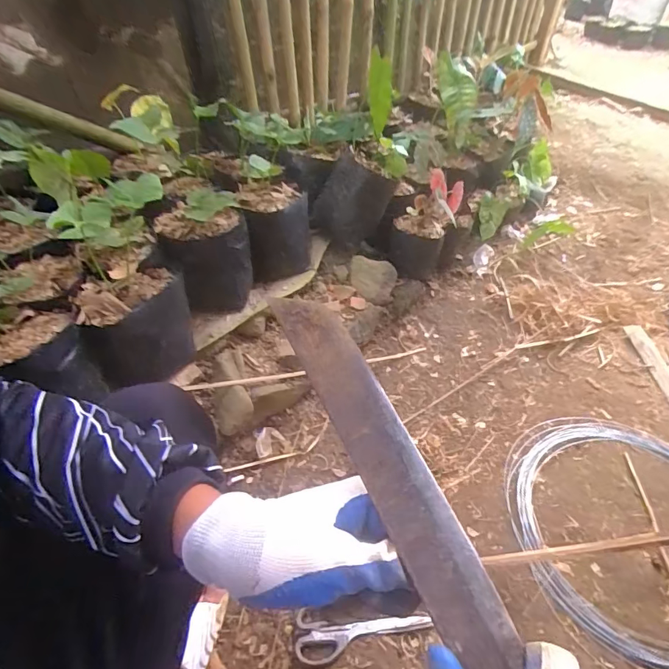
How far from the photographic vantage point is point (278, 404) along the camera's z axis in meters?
0.860

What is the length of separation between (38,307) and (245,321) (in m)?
0.348

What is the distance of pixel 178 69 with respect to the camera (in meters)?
1.160

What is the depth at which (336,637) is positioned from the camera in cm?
62.1

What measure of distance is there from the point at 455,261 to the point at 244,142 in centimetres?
62.1

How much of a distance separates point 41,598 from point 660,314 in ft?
3.964

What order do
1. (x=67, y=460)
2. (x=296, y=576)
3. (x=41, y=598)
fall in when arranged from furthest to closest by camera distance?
1. (x=41, y=598)
2. (x=67, y=460)
3. (x=296, y=576)

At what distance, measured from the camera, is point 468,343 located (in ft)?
3.317

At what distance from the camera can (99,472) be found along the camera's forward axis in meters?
0.298

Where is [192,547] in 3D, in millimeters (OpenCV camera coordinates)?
(-81, 121, 250)

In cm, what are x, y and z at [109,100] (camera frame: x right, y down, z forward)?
(-46.1, -48.0, 90.4)

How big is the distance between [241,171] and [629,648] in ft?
3.447

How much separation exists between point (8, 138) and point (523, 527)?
1.115 metres

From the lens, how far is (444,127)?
53.11 inches

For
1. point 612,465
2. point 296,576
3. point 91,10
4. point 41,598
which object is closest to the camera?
point 296,576

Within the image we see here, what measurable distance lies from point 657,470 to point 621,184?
3.209ft

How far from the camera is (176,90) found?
3.990 feet

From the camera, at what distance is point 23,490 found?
0.306 metres

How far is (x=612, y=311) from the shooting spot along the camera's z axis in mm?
1011

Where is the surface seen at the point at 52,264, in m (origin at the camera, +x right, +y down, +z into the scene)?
(-0.472, -0.117, 0.738)

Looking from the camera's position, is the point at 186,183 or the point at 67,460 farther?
the point at 186,183

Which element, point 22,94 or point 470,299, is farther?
point 470,299

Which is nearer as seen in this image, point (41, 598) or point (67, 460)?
point (67, 460)
